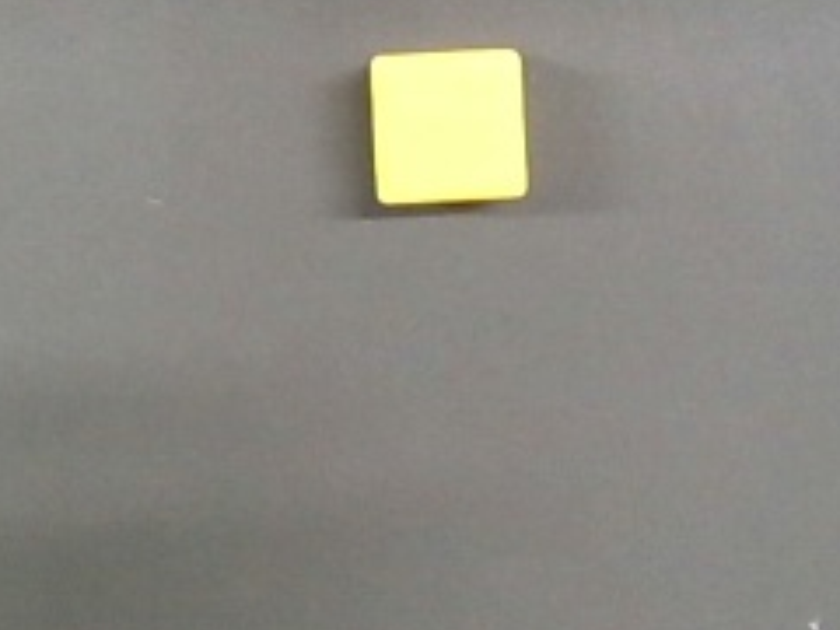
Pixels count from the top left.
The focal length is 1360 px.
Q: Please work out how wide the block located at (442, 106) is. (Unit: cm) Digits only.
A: 5.0
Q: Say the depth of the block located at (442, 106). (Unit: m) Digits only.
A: 0.454
